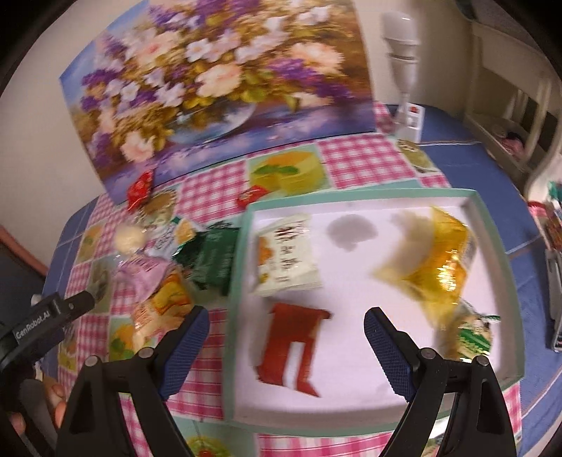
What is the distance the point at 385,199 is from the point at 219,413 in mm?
295

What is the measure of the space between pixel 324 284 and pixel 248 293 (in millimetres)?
79

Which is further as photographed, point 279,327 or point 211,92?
point 211,92

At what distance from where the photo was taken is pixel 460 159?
254 millimetres

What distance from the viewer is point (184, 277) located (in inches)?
9.84

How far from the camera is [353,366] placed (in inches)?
6.42

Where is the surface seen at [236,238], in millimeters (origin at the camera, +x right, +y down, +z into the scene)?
(-54, -9, 235)

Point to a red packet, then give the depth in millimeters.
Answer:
(293, 348), 160 millimeters

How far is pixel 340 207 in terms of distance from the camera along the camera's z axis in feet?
0.792

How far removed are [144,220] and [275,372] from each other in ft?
1.132

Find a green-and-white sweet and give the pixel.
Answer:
(472, 334)

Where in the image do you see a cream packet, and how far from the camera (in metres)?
(286, 255), 0.212 metres

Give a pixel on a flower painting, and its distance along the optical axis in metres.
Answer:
(218, 84), 0.262 metres

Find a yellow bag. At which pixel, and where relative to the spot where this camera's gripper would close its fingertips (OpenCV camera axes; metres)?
(439, 267), offset (0.132, -0.019, 0.021)

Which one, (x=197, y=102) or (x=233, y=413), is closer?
(x=233, y=413)

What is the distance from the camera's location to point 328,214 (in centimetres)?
24.8

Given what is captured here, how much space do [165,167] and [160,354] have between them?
39.9cm

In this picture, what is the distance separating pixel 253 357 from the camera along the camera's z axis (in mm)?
186

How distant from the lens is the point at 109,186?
36.7cm

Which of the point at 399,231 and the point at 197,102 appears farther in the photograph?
the point at 197,102

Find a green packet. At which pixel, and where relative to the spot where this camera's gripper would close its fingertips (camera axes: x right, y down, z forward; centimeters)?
[214,260], offset (-7.7, -2.2, 9.5)

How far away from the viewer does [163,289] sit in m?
0.207

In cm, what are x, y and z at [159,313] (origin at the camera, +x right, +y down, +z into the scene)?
(-13.2, 7.0, 19.3)
